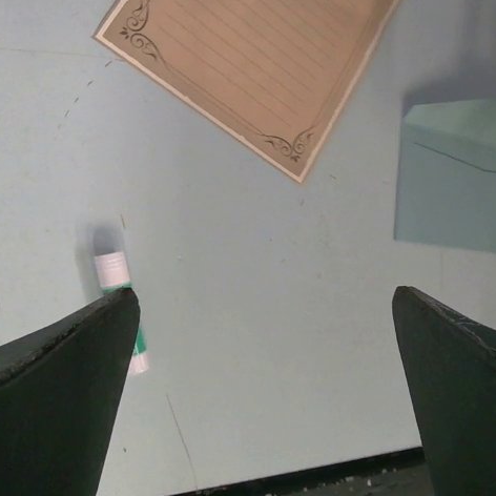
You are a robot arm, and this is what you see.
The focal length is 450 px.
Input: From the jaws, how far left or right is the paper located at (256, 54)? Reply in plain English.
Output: For the fingers to line up with the paper located at (256, 54), the hand should shift 7 mm to the left.
